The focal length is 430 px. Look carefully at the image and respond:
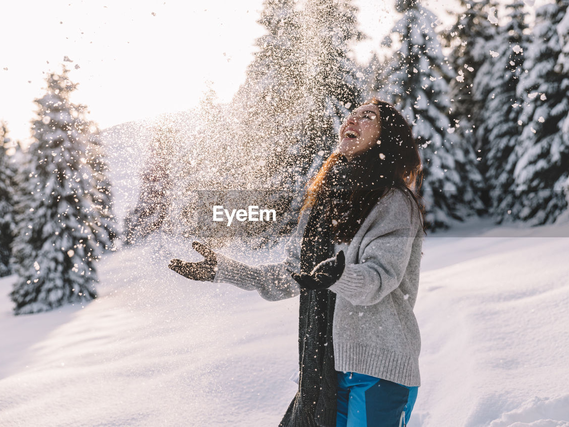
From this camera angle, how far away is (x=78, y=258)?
16.6m

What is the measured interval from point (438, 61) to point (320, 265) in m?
15.7

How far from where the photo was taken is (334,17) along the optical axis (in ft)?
34.9

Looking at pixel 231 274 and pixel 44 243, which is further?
pixel 44 243

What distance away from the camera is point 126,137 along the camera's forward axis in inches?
1057

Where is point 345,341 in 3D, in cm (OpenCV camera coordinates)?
(24, 50, 169)

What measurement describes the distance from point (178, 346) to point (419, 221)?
4.02m

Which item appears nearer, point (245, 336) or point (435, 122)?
point (245, 336)

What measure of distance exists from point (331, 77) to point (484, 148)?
9569mm

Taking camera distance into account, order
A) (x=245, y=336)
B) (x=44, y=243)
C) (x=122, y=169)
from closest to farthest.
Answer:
(x=245, y=336), (x=44, y=243), (x=122, y=169)

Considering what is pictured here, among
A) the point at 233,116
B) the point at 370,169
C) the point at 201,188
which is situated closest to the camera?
the point at 370,169

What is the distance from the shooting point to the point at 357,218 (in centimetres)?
166

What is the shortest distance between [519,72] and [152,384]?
18.3 metres

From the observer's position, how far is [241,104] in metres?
11.2

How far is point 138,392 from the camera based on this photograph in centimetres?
376

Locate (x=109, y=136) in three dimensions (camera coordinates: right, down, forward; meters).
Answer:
(-11.62, -5.12, 28.90)

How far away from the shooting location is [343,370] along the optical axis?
169 centimetres

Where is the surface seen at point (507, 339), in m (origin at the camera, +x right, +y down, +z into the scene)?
(2.00, 1.13, 3.83)

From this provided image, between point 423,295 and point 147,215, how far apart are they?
18.7 m

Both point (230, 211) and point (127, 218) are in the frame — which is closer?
point (230, 211)

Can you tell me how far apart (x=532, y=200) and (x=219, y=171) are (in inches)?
449

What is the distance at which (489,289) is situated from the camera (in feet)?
17.0

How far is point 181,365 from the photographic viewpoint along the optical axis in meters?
4.23
